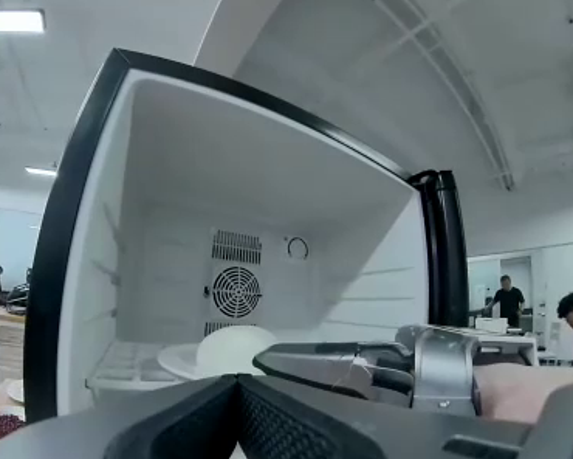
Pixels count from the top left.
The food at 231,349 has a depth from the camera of 0.17 metres.
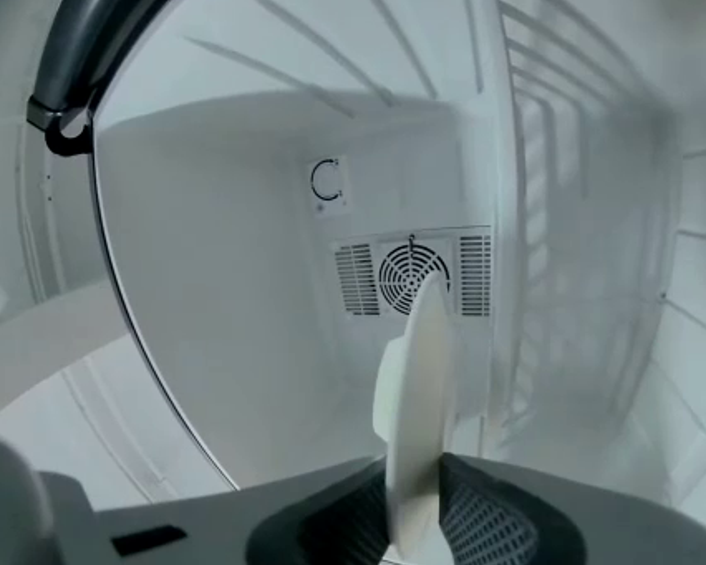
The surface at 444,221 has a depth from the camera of 0.23 metres.
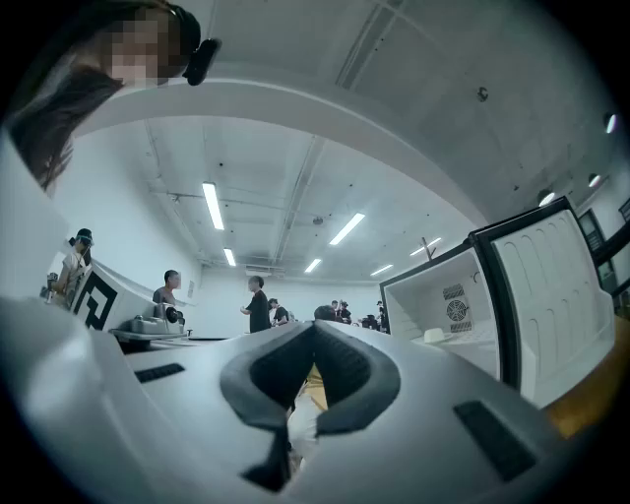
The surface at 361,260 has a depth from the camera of 5.47 metres.
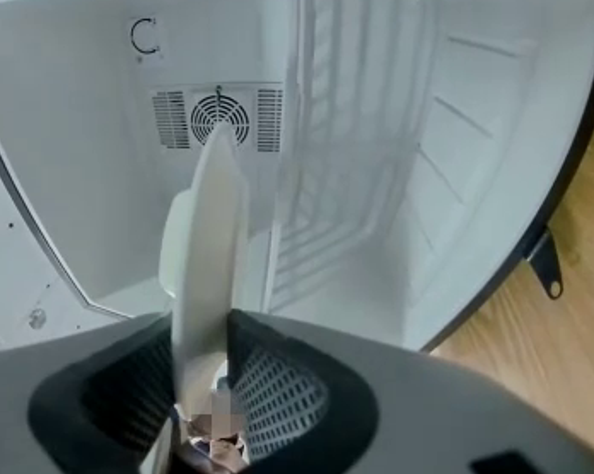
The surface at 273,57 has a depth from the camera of 0.25 metres.
